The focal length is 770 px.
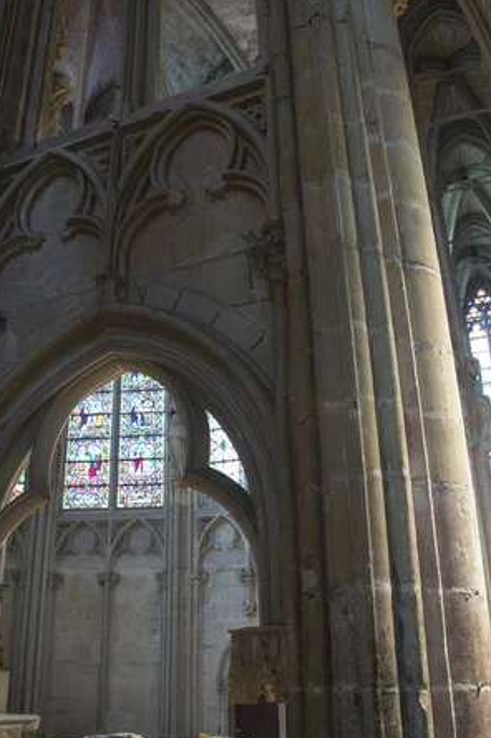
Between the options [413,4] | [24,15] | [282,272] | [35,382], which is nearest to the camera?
[282,272]

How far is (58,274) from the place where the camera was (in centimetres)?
651

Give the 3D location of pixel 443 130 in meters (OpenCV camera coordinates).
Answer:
(3.70, -4.47, 14.56)

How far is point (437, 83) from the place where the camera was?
1377 centimetres

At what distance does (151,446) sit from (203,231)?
8.65 meters

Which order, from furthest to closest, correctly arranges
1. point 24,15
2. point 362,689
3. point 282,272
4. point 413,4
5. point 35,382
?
point 413,4, point 24,15, point 35,382, point 282,272, point 362,689

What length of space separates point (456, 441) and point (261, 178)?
2.64 metres

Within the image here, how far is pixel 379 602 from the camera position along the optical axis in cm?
365

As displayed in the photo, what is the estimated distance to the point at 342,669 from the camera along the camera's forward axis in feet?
11.8

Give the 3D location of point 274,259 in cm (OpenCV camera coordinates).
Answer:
(19, -70, 495)

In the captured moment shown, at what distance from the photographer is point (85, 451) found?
47.1 ft

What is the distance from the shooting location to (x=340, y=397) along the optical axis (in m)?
4.11

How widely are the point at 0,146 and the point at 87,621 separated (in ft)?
28.1

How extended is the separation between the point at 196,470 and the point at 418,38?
380 inches

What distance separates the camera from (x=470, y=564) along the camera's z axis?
3984 millimetres

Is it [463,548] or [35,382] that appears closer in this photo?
[463,548]

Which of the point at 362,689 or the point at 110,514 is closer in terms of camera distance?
the point at 362,689

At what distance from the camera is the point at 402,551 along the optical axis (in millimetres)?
3808

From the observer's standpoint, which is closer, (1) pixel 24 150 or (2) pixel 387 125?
(2) pixel 387 125

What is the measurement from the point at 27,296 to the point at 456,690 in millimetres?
4604

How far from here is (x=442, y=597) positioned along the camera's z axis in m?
3.85

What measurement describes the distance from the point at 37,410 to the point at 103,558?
7784 millimetres

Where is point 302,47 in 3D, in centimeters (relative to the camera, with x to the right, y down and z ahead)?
(38, -215, 518)
